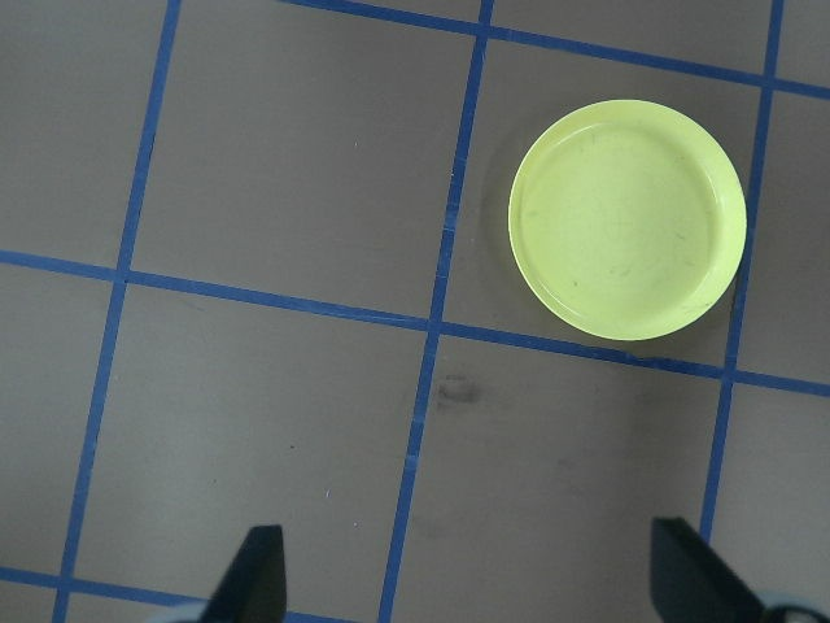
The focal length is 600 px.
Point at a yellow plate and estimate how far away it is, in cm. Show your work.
Position in the image: (627, 219)
Endpoints: (627, 100), (627, 339)
Size in the image = 339 - 100 = 239 px
Actual size ≈ 18.3 cm
Depth = focal length × actual size / size in the image = 600 × 18.3 / 239 = 45.9 cm
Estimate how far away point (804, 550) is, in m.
0.473
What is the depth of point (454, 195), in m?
0.471
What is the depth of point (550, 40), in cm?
47.7
